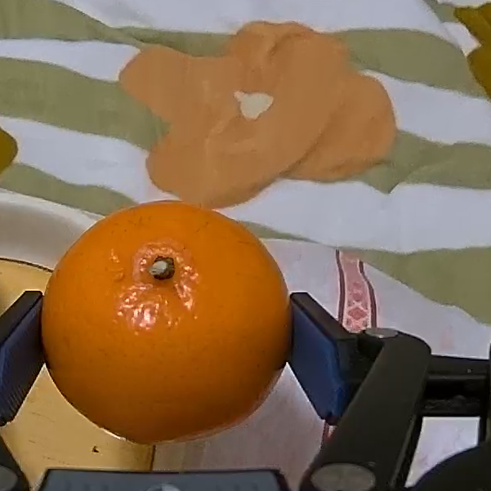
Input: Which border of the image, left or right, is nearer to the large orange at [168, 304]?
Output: left
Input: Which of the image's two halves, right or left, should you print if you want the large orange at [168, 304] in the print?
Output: left
